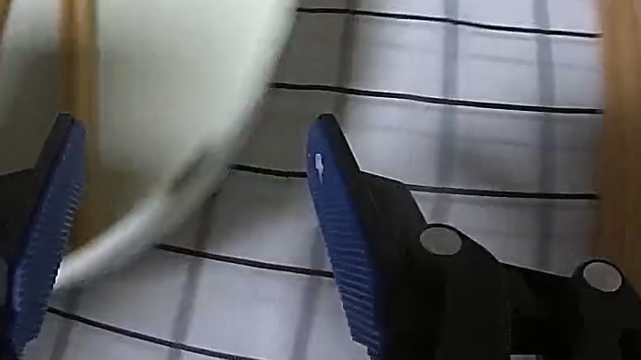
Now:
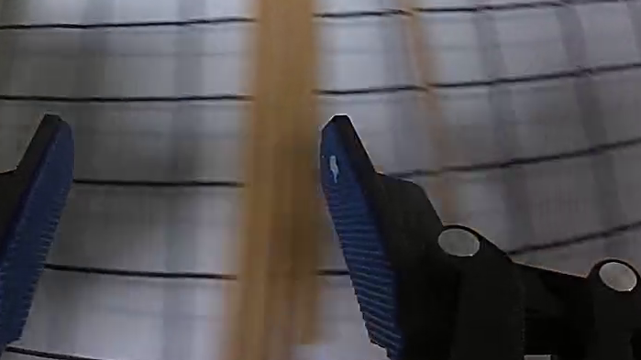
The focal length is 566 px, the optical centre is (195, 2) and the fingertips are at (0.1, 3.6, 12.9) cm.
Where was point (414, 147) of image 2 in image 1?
out of view
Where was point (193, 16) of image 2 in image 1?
[545, 103]
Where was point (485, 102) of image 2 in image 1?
out of view
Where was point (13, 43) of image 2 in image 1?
[350, 110]
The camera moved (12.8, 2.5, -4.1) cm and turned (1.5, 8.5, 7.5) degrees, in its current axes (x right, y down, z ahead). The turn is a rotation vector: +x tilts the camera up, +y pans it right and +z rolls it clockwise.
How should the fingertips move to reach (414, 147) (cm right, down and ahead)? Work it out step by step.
Match in image 1: out of view, so can't triangulate
Depth by eye ~ 22.3 cm
Right of the camera ~ 9.3 cm
Down from the camera ~ 6.2 cm
Offset = (right, down, depth) - fingertips = (9.3, 6.2, 22.3) - (0.1, 3.6, 12.9) = (9.2, 2.6, 9.4) cm
Between the fingers? no
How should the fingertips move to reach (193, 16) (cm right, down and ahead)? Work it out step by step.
Match in image 1: (545, 103)
Lens distortion: too large to triangulate
Depth by eye ~ 27.2 cm
Right of the camera = (x - centre x) * depth / focal length = (193 - 195) * 27.2 / 566 = -0.1 cm
Down from the camera = (y - centre y) * depth / focal length = (16 - 2) * 27.2 / 566 = 0.7 cm
Offset = (right, down, depth) - fingertips = (-0.1, 0.7, 27.2) - (0.1, 3.6, 12.9) = (-0.2, -2.9, 14.3) cm
Between the fingers? no
